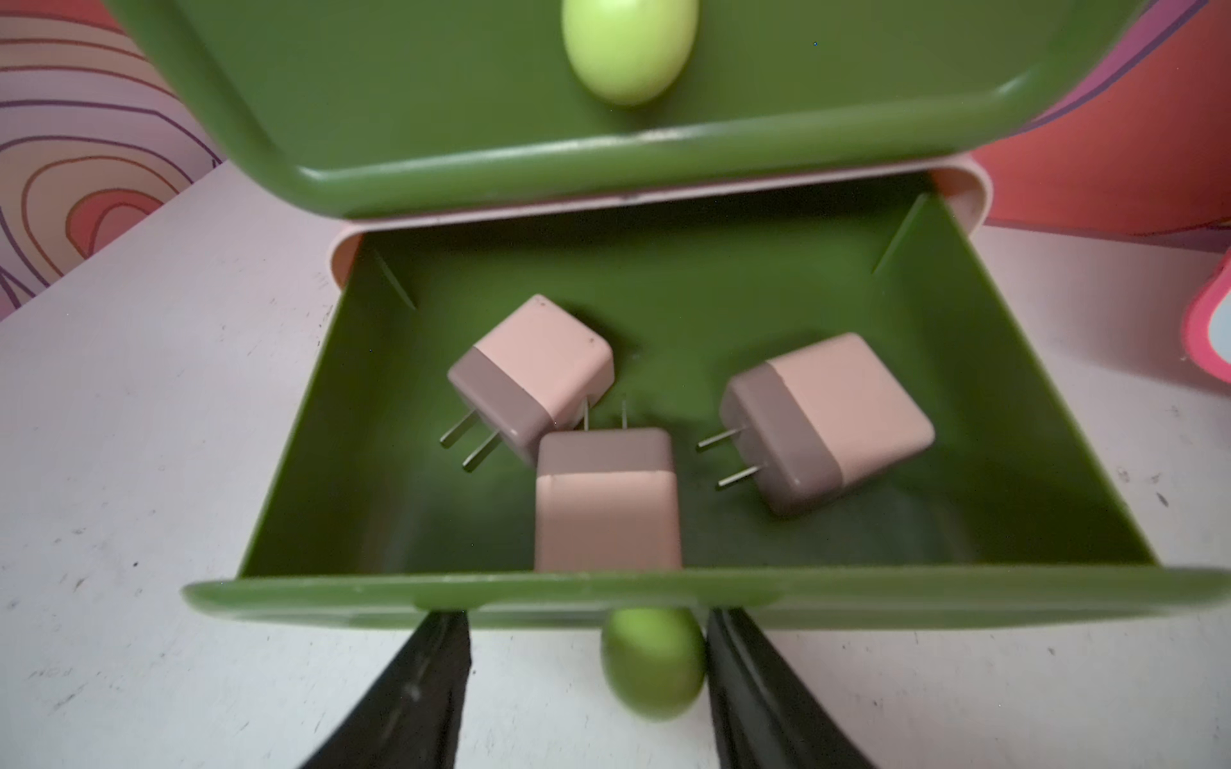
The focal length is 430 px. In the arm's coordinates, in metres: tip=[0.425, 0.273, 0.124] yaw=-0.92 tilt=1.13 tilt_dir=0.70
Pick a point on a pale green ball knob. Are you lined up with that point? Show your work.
Pale green ball knob: at (626, 38)
Where the gripper would land if it went straight down: (625, 686)
Gap right in the image ≈ 0.012 m
Gap up in the image ≈ 0.072 m
Image right, in the arm's axes = (cos(yaw), sin(yaw)) = (cos(-0.92), sin(-0.92)) = (0.606, -0.796)
Image up, in the arm's axes = (-sin(yaw), cos(yaw)) = (0.796, 0.606)
Move = gap right * image right + gap up * image up = 0.012 * (0.606, -0.796) + 0.072 * (0.796, 0.606) = (0.065, 0.034) m
New position = tip + move = (0.425, 0.273) + (0.065, 0.034) = (0.490, 0.307) m
Distance to move = sqrt(0.065^2 + 0.034^2) = 0.073 m
Lined up (within 0.02 m)? 0.073 >= 0.02, so no
